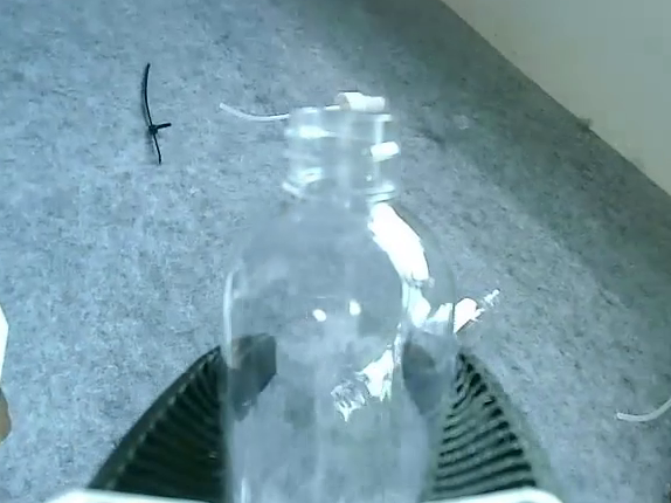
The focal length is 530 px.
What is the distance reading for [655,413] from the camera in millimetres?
300

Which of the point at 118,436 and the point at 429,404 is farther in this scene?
the point at 118,436

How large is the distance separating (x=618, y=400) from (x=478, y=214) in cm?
14.8

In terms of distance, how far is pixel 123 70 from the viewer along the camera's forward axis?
1.238 ft

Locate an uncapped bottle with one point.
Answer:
(339, 314)

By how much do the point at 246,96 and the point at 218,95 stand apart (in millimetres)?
20

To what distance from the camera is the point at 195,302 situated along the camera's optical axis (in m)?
0.275

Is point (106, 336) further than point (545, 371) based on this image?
No

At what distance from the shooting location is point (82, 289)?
0.265 m

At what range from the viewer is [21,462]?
21.2cm

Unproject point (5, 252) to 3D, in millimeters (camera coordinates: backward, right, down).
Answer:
(-267, -162, 0)

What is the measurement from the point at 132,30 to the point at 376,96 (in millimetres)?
197

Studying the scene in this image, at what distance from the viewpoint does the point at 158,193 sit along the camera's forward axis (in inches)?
12.32

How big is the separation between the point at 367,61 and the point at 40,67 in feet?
0.849

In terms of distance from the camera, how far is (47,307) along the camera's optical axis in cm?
25.5

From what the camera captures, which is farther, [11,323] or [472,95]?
[472,95]

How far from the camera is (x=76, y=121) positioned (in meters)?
0.335

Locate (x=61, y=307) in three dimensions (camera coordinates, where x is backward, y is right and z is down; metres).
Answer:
(-0.256, -0.129, 0.026)
